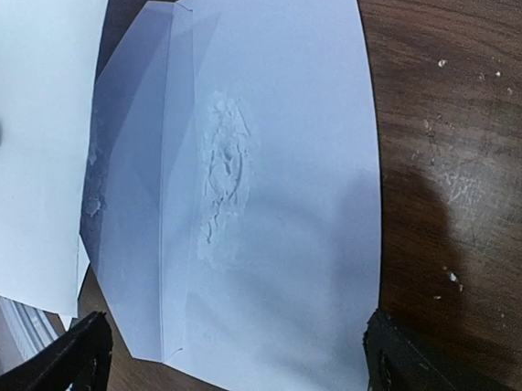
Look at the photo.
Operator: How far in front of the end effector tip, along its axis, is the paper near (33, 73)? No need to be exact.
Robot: 8 cm.
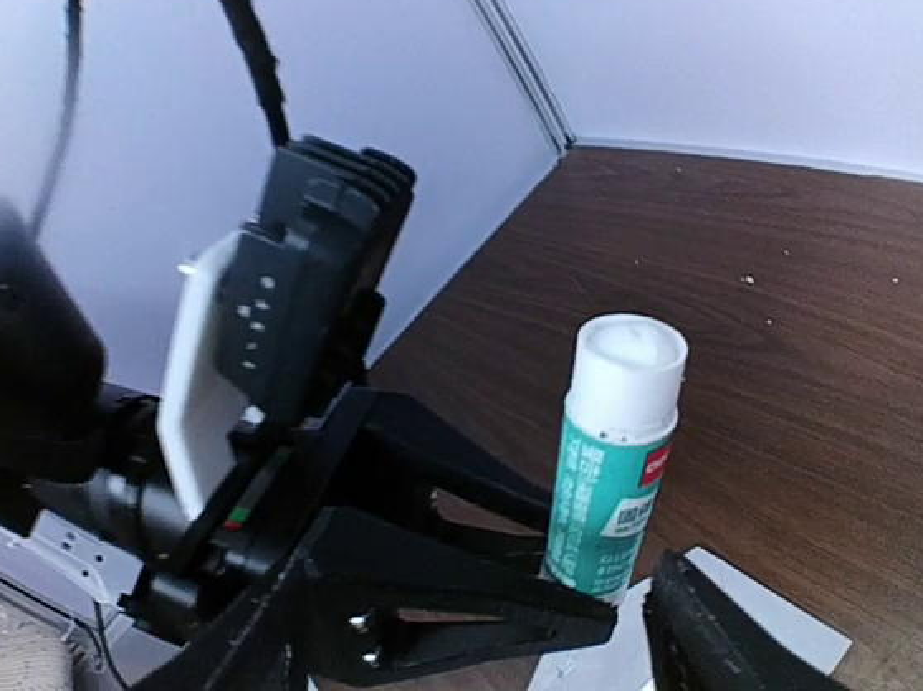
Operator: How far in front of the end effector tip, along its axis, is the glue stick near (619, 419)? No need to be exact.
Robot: 2 cm.
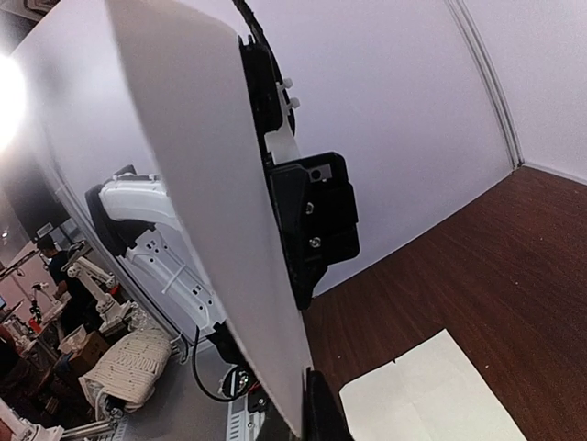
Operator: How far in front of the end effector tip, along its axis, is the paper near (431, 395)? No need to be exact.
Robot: 15 cm.
